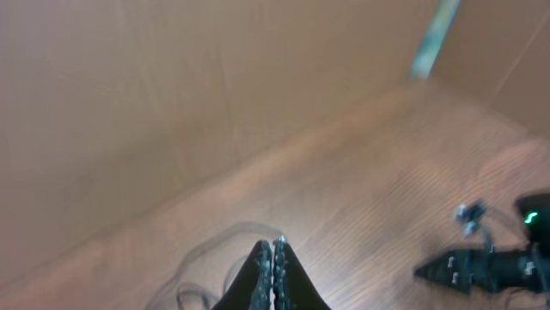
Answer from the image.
Operator: What's the camera's distance to the point at column 431, row 176?
a. 8in b. 28in c. 15in d. 4in
Robot: b. 28in
Operator: Which one's further back, the point at column 371, row 201 or the point at column 472, row 72?
a. the point at column 472, row 72 b. the point at column 371, row 201
Robot: a. the point at column 472, row 72
Operator: checking depth order, the point at column 245, row 181 or the point at column 21, row 160 nearer the camera?
a. the point at column 21, row 160 b. the point at column 245, row 181
Robot: a. the point at column 21, row 160
Operator: Can you tell how far the point at column 22, row 16 is from the camera?
a. 4in b. 7in c. 25in d. 13in
Robot: d. 13in
Operator: Please tell me the depth of the point at column 314, row 27 as seen from the camera.
a. 8in b. 24in c. 14in d. 40in
Robot: b. 24in
